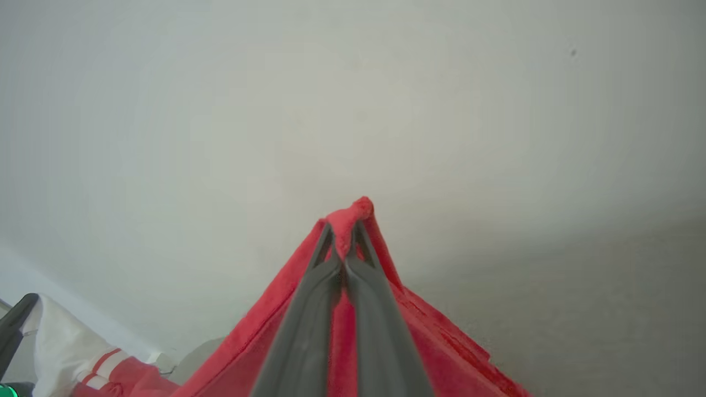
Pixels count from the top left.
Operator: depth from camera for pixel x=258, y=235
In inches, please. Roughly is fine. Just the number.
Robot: 24
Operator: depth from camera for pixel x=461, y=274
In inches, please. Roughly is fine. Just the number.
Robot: 22
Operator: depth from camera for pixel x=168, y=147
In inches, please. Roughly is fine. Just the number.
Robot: 21
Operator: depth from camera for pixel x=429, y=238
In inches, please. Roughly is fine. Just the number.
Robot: 21
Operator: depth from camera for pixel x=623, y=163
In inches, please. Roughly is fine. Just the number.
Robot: 16
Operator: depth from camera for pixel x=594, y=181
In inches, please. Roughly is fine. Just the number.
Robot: 16
